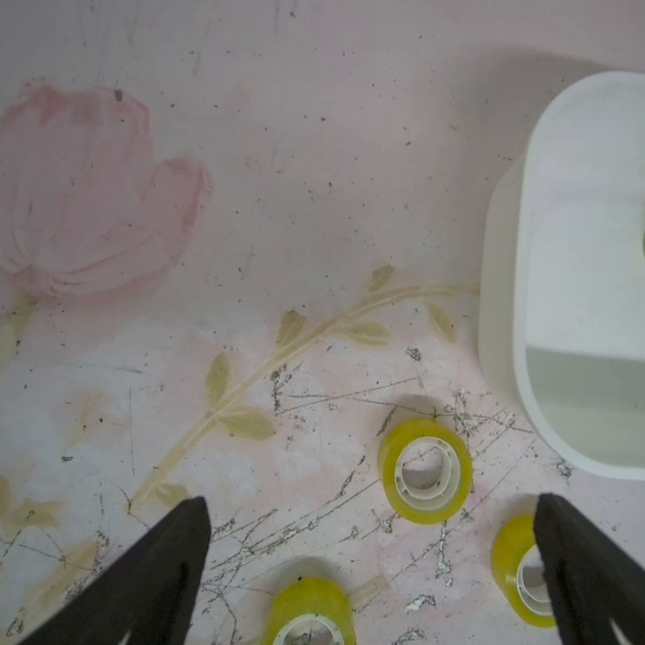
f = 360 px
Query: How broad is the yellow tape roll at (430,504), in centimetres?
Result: roughly 4.7 cm
